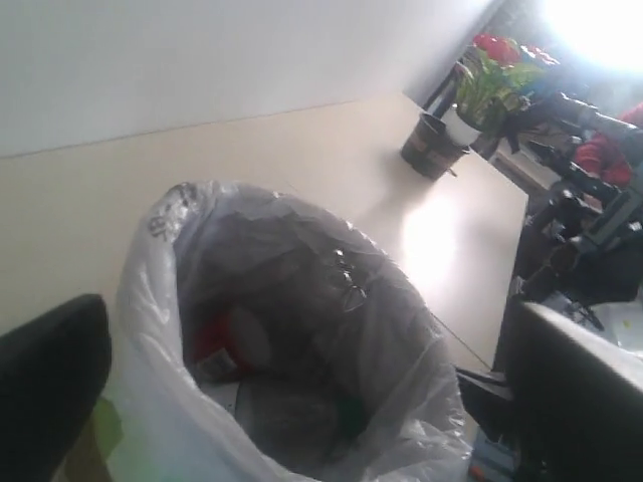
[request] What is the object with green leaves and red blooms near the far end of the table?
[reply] A potted plant
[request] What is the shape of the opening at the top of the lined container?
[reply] The opening is round, appearing as an oval from this angle.
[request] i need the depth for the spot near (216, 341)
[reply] 43.8 cm.
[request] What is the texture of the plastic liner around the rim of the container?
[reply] The liner is thin and crinkled, with many wrinkles and folds.
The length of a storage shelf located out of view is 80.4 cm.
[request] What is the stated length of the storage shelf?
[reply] 80.4 cm
